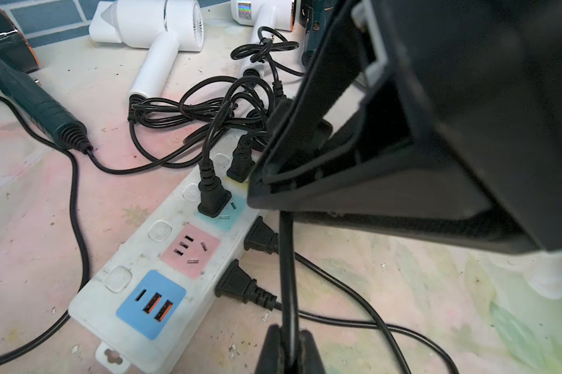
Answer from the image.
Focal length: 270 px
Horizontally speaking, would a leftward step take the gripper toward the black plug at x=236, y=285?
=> yes
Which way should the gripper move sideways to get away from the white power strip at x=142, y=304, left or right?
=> right
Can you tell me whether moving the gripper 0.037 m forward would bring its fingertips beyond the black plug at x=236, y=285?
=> no
